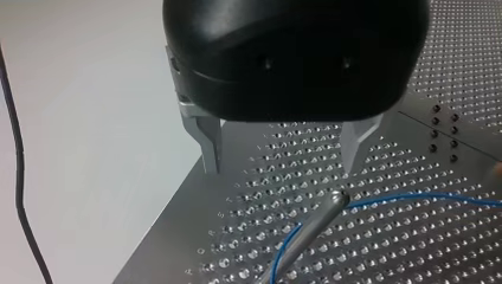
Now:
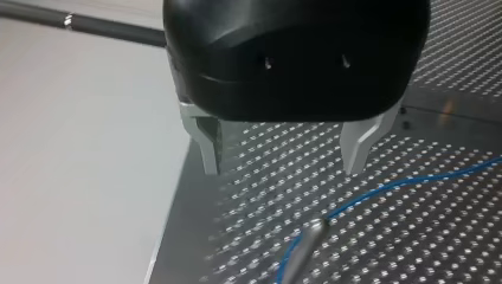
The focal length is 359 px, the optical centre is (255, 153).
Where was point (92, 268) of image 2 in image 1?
[111, 189]
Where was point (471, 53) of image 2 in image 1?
out of view
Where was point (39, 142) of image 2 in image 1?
[100, 67]
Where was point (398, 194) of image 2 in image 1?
[425, 222]
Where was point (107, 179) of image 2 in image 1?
[149, 117]
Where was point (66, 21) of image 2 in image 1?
out of view
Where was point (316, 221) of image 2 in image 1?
[334, 194]
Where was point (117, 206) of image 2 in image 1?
[150, 144]
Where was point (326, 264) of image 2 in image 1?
[329, 262]
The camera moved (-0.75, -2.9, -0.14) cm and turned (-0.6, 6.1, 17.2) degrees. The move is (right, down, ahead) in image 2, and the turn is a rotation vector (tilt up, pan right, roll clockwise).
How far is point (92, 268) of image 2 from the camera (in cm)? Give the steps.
Same point in image 1: (111, 189)
Lens distortion: small
With the camera's turn undone = (111, 189) rotated by (0.6, -6.1, -17.2) degrees = (83, 236)
Shift in y = 236 - 268 = -32 px
Pixels from centre = 236 - 153 = 83 px
Depth = (focal length · move down - pixels from centre · move ahead) / shift = (359 · (-2.9) - 83 · (-0.14)) / (-32) = (-1041.1 - (-11.62)) / (-32) = -1029.48 / (-32) = 32.2 cm
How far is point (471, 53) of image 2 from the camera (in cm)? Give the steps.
Same point in image 1: out of view, so can't triangulate
Depth ≈ 67.3 cm
